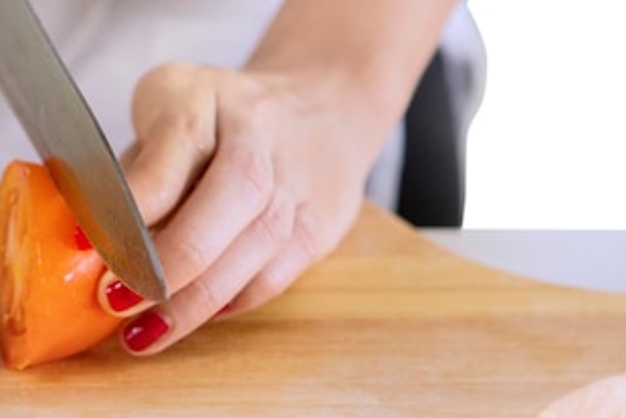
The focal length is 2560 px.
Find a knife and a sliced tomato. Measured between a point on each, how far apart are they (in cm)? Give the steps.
Knife: pixel (39, 87), depth ~ 84.4 cm
Sliced tomato: pixel (43, 273), depth ~ 82.6 cm
Gap in the image plane ~ 6.1 cm
Depth gap = 84.4 - 82.6 = 1.8 cm
Total distance = sqrt(gap in the image plane**2 + depth gap**2) = sqrt(6.1**2 + 1.8**2) = 6.4 cm
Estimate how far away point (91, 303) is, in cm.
83.0
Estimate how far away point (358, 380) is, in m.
0.83
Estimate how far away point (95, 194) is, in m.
0.81
